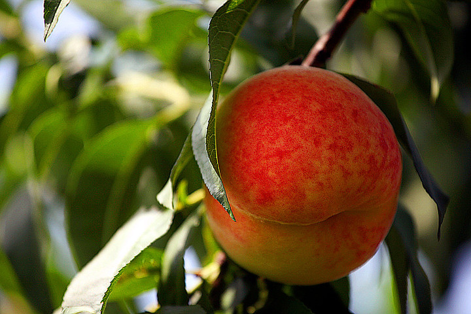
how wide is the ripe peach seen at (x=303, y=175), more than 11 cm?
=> no
